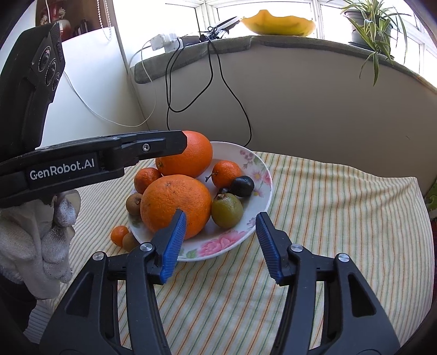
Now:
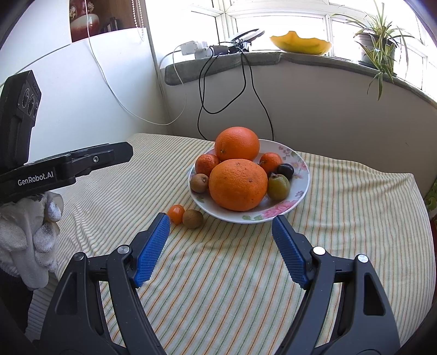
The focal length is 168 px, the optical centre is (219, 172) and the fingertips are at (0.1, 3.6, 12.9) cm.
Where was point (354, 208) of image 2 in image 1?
[336, 233]
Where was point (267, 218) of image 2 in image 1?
[203, 255]
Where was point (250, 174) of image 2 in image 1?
[179, 200]
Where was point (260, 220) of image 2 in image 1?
[192, 258]
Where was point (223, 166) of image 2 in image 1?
[151, 187]
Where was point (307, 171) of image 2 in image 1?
[270, 185]
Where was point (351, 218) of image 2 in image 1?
[331, 248]
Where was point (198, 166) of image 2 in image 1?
[135, 184]
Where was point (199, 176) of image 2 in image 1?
[133, 197]
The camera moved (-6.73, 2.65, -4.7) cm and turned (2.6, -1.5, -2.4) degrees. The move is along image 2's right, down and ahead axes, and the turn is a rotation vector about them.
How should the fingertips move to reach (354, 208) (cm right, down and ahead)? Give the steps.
Same point in image 1: (336, 233)
Lens distortion: too large to triangulate
Depth by eye ≈ 18.4 cm
Right of the camera ≈ 19.7 cm
Down from the camera ≈ 5.3 cm
From the fingertips = (right, down, depth) - fingertips = (19.7, 5.3, 18.4) - (0.1, 3.6, 12.9) = (19.6, 1.7, 5.5) cm
Is that point where the fingertips would close? no
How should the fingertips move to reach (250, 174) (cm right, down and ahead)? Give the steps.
Same point in image 1: (179, 200)
Lens distortion: small
With the camera's turn undone = (179, 200) rotated by (-2.6, 1.5, 2.4) degrees = (182, 206)
Shift in x = 182 - 250 = -68 px
Pixels from centre = 182 - 219 = -37 px
Depth = (focal length * move right - pixels from centre * move ahead) / shift = (168 * (-6.73) - (-37) * (-4.7)) / (-68) = (-1130.64 - 173.9) / (-68) = -1304.54 / (-68) = 19.2 cm
Right of the camera = (x - centre x) * depth / focal length = (250 - 219) * 19.2 / 168 = 3.5 cm
Down from the camera = (y - centre y) * depth / focal length = (174 - 172) * 19.2 / 168 = 0.2 cm
From the fingertips = (right, down, depth) - fingertips = (3.5, 0.2, 19.2) - (0.1, 3.6, 12.9) = (3.4, -3.4, 6.3) cm
Is that point where the fingertips would close? no
